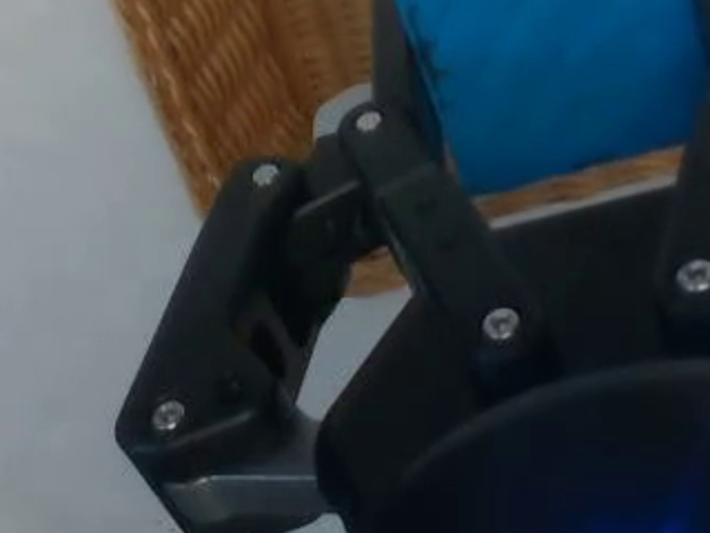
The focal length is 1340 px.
less depth (point (9, 229) vs point (171, 136)) = Point (171, 136)
less depth (point (127, 247) vs point (338, 45)) = Point (338, 45)
camera depth of point (83, 305) = 60 cm
distance point (9, 229) to point (138, 134) = 8 cm
point (311, 36) camera distance = 49 cm
depth at point (138, 134) = 54 cm
3D distance between point (127, 247) and point (171, 136) = 13 cm
